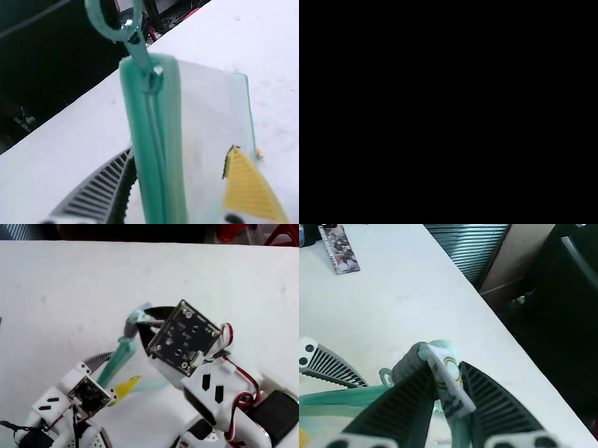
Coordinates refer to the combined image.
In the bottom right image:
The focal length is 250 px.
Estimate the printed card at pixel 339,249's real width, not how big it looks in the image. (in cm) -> My estimate is 4.5 cm.
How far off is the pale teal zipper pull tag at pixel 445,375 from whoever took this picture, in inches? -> Close to 4.4 in.
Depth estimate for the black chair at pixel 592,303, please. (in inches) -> Maybe 22.0 in.
